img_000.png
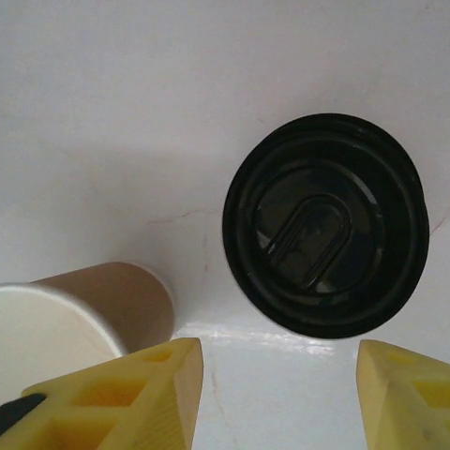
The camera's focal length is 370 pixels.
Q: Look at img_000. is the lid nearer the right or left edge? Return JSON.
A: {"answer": "right"}
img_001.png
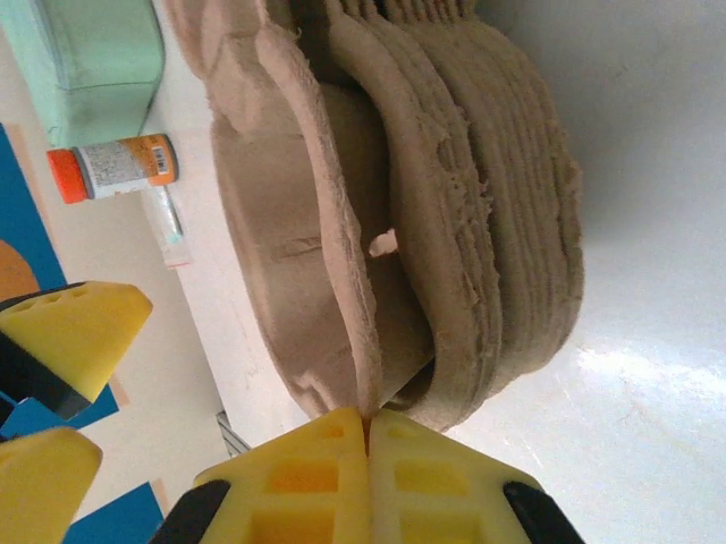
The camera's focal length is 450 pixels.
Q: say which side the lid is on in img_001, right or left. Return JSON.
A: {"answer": "left"}
